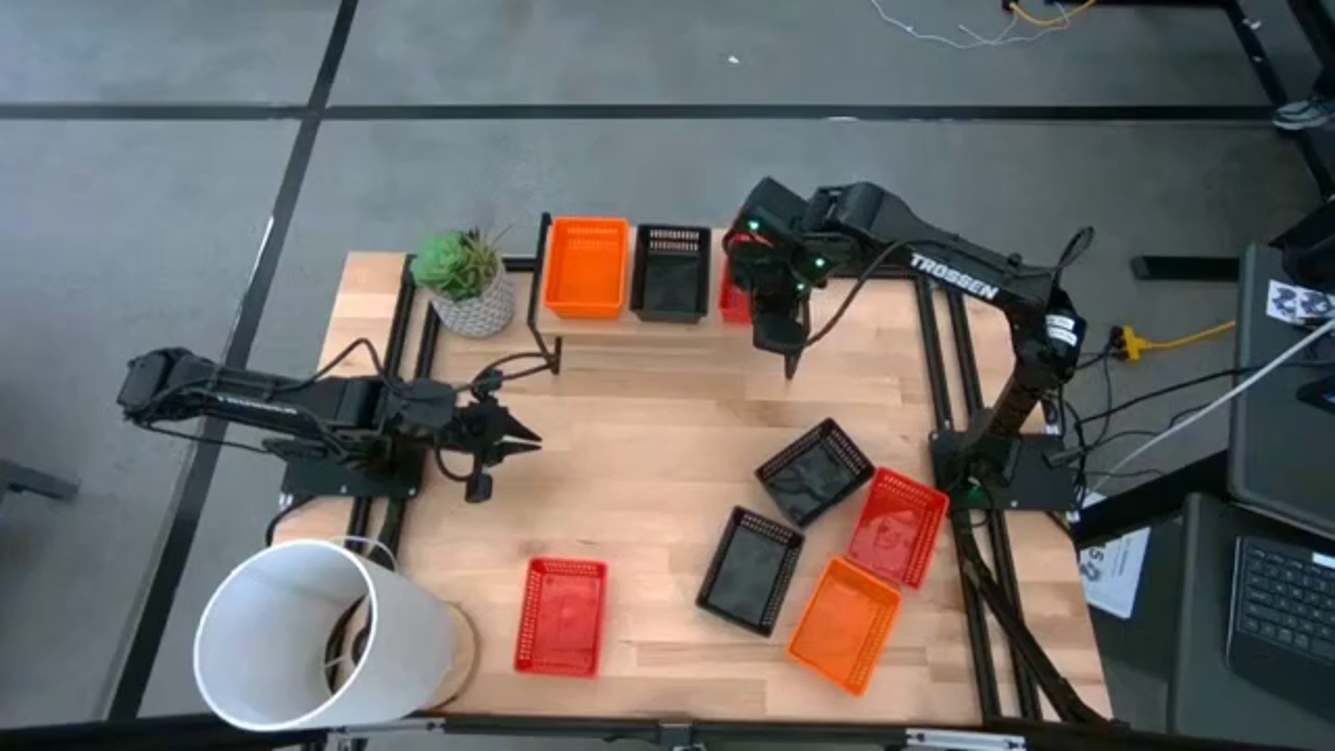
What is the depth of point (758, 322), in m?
0.816
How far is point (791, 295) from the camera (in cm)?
81.5
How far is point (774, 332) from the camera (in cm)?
80.6
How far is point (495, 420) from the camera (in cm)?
84.6
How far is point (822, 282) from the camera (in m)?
0.794
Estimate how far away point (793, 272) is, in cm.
77.7
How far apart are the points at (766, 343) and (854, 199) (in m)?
0.202
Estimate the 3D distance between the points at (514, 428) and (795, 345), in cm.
40.5
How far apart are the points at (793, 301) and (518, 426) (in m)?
0.416
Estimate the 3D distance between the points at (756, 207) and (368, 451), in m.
0.604
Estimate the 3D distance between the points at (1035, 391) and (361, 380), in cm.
80.5
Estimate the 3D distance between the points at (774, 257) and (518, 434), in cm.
43.5
